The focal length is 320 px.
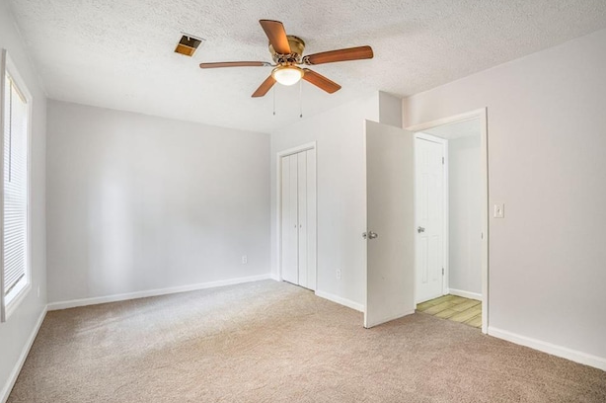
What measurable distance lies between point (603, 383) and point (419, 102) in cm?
275

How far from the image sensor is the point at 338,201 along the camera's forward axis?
12.8 feet

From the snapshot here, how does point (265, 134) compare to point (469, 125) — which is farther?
point (265, 134)

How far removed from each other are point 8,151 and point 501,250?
391 cm

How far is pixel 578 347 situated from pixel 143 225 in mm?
4538

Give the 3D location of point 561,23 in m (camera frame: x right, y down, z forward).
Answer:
(1.75, -1.20, 2.14)

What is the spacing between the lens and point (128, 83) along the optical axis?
3.14 m

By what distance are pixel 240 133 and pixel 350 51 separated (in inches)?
127

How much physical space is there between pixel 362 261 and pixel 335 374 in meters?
1.51

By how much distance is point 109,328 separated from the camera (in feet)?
10.1

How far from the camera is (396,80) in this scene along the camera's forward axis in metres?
3.10

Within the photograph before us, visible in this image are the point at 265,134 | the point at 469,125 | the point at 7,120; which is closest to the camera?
the point at 7,120

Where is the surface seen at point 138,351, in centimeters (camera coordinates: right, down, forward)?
(-135, 122, 261)

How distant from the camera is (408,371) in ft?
7.40

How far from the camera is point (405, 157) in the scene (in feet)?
11.3

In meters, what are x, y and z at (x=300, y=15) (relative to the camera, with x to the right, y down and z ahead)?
(-0.02, -1.20, 2.04)

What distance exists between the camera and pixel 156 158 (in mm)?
4251

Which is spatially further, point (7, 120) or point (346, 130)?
point (346, 130)

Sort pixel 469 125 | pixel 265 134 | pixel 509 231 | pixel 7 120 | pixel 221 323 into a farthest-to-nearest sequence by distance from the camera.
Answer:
pixel 265 134 → pixel 469 125 → pixel 221 323 → pixel 509 231 → pixel 7 120

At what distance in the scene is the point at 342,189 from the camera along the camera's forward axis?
12.6 ft

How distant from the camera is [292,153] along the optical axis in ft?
15.8

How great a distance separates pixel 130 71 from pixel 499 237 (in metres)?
3.60

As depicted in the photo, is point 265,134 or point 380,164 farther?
point 265,134
